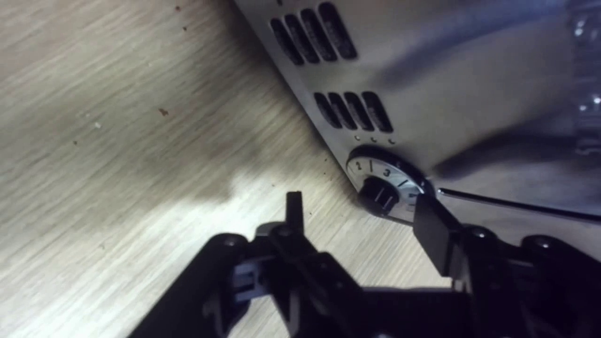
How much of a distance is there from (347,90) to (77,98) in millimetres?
106

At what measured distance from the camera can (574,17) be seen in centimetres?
7.8

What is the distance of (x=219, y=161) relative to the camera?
0.172 metres

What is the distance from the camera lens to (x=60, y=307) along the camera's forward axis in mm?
138

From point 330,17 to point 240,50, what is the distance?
62mm

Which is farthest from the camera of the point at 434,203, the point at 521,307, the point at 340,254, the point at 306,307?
the point at 340,254

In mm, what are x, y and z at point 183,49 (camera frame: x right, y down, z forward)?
(-52, -53, 152)

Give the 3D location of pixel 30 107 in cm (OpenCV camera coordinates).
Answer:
(-9.6, -2.3, 12.2)

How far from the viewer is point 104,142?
0.139 meters

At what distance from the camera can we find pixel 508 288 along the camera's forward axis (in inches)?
3.49

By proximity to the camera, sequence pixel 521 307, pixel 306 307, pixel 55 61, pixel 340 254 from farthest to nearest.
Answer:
pixel 340 254
pixel 55 61
pixel 306 307
pixel 521 307

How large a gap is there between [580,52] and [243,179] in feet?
0.470

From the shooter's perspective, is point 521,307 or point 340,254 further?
point 340,254

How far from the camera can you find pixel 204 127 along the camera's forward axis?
16.5 cm

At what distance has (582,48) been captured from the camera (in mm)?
82

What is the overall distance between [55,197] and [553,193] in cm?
18.4

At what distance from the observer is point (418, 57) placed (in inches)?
4.43

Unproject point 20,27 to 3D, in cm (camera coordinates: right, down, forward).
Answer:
(-9.5, -4.9, 11.7)

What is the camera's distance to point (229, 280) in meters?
0.101

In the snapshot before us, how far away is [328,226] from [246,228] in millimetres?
64

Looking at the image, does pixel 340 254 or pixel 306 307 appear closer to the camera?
pixel 306 307

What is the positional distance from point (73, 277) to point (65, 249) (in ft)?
0.042
